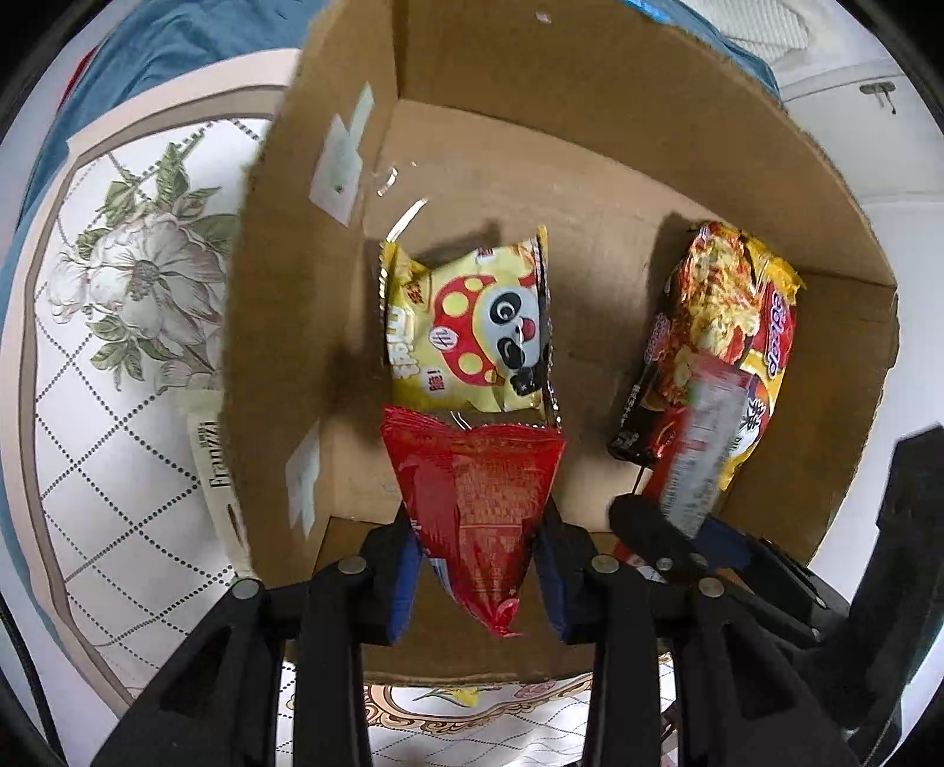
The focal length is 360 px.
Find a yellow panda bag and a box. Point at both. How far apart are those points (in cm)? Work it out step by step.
Yellow panda bag: at (466, 323), depth ≈ 13.6 cm
Box: at (597, 123), depth ≈ 12.5 cm
Offset across the image ≈ 11.5 cm
Depth offset = 13.6 - 12.5 = 1.1 cm
Total distance = √(offset across the image² + depth offset²) = √(11.5² + 1.1²) = 11.6 cm
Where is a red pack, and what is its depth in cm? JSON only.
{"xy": [477, 488], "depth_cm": 9.4}
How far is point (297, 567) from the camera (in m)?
0.127
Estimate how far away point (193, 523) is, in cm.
15.5
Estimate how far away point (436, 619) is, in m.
0.145
